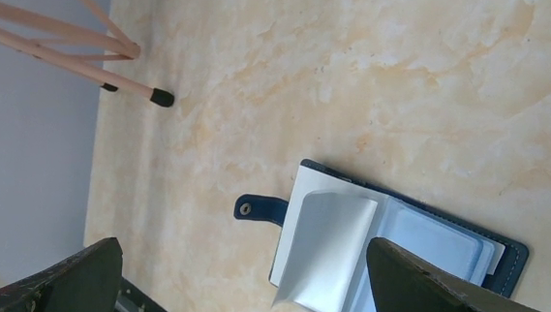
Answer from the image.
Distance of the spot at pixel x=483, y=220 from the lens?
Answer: 229 millimetres
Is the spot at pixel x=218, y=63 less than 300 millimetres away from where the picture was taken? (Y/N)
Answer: N
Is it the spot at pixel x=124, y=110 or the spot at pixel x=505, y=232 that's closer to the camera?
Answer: the spot at pixel x=505, y=232
